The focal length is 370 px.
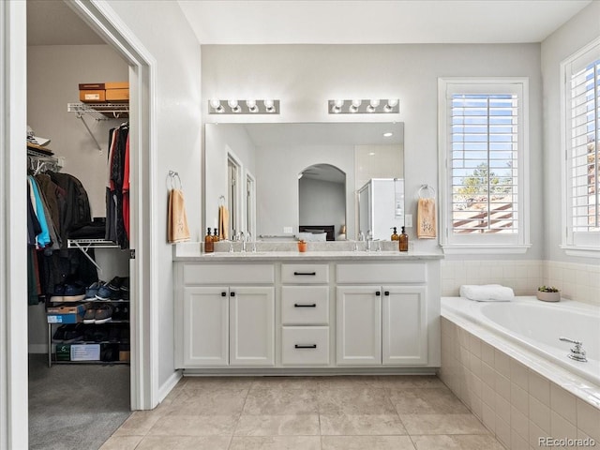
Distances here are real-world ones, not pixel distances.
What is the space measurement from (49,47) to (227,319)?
2.78 m

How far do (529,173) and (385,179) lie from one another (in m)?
1.26

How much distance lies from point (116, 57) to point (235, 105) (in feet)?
3.60

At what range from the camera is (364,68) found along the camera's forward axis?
3285 mm

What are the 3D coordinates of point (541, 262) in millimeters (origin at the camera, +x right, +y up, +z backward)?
(2118, -333, -3281)

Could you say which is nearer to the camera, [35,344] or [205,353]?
[205,353]

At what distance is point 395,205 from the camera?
127 inches

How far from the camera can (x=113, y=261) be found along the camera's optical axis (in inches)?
127

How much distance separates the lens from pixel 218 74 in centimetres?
329

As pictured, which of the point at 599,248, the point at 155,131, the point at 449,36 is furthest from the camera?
the point at 449,36

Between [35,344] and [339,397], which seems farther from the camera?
[35,344]

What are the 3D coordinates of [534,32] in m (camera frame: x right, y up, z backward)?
(1.96, 1.60, -3.11)

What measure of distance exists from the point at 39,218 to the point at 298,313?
6.11 ft

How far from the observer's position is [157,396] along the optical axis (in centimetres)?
226

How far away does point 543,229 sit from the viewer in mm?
3279

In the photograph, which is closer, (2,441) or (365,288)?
(2,441)

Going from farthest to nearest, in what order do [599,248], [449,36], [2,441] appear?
[449,36] > [599,248] > [2,441]

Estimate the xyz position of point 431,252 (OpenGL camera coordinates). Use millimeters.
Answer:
(1153, -242, -3273)

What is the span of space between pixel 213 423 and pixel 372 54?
3.07 metres

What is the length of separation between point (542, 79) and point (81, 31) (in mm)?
3873

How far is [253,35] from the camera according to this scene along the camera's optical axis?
311 cm

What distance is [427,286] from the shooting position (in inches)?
103

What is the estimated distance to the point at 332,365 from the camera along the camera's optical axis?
2600 millimetres
